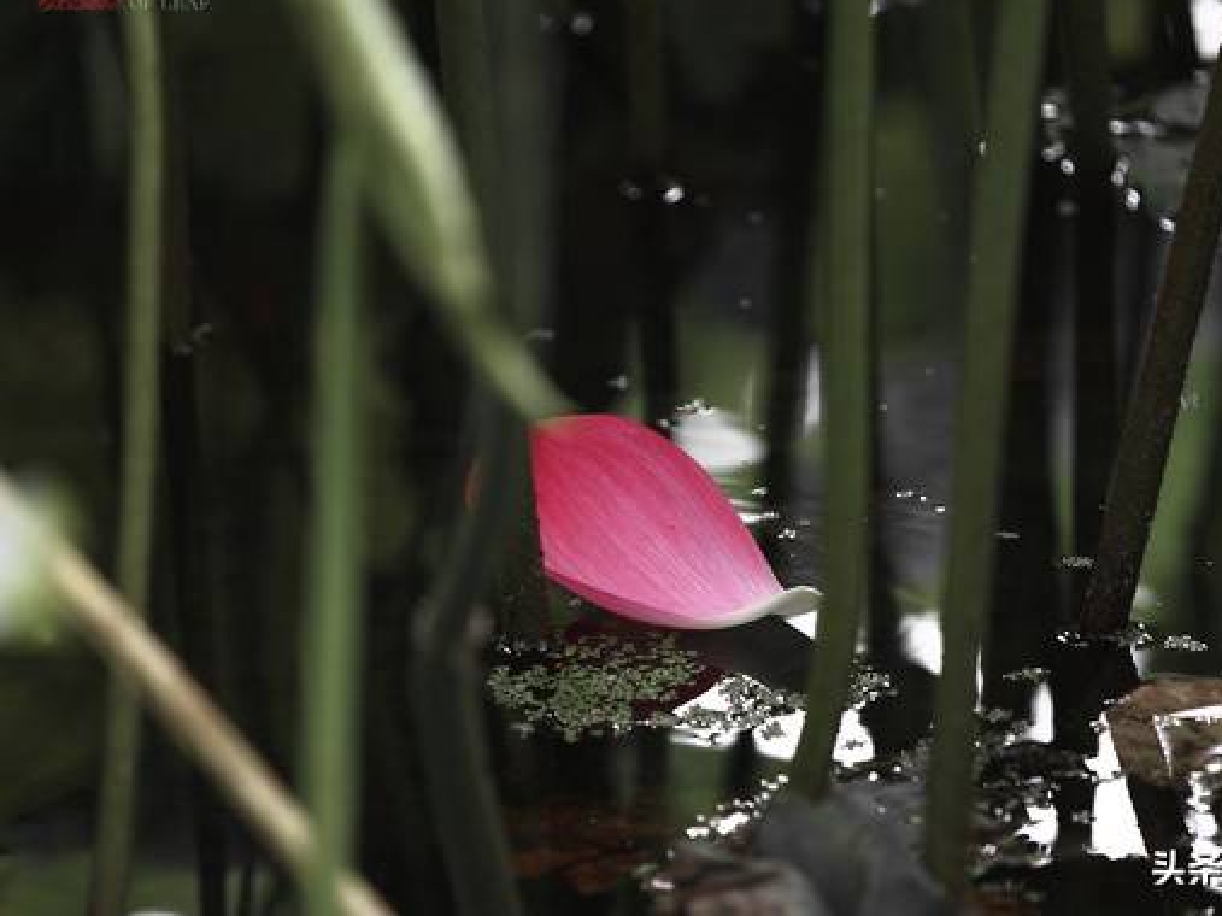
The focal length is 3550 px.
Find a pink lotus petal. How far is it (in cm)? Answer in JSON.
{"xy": [647, 529], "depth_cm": 112.9}
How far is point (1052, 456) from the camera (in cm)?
131.7
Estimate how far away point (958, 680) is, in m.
0.912
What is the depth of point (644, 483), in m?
1.127
